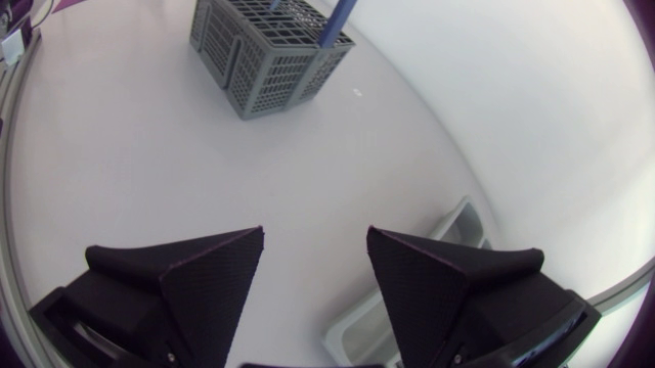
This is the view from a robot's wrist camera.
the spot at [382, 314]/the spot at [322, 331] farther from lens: spot at [382, 314]
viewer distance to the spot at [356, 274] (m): 0.260
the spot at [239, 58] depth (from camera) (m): 0.234
